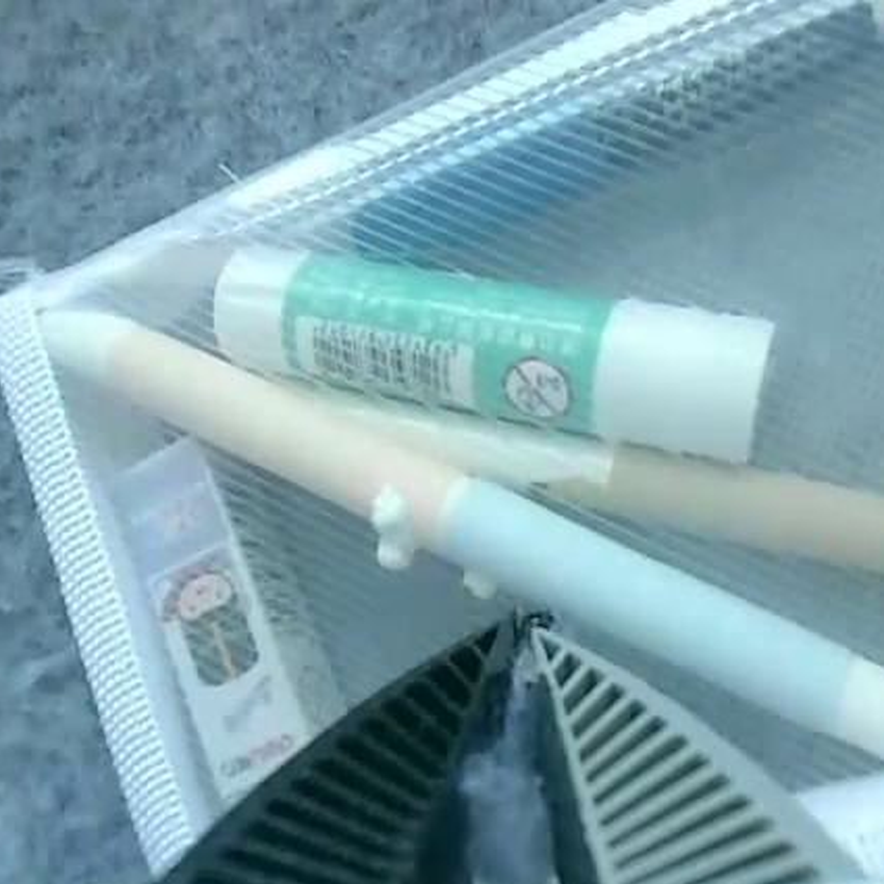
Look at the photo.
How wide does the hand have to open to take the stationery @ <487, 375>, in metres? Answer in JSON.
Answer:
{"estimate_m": 0.022}
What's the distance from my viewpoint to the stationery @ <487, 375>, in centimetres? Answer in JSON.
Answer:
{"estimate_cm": 15.3}
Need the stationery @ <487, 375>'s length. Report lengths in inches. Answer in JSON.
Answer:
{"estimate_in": 3.8}
